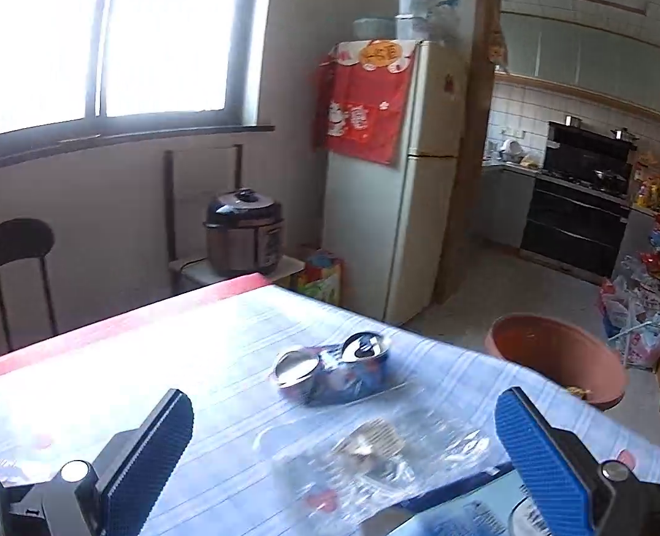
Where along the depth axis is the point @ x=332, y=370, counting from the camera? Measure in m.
0.38
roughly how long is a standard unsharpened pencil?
about 19 cm, or 7.5 inches
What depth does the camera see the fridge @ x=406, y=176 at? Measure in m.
1.54
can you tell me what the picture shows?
Two blue-padded gripper fingers are over a checked tablecloth with crushed cans and clear plastic packaging, with a cooker on a chair, a fridge and a kitchen behind.
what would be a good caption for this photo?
A gripper reaches over a messy table in a sunlit home.
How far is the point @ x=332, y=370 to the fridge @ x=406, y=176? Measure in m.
1.29
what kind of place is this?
It's the inside of a home, with a kitchen area visible at the back right.
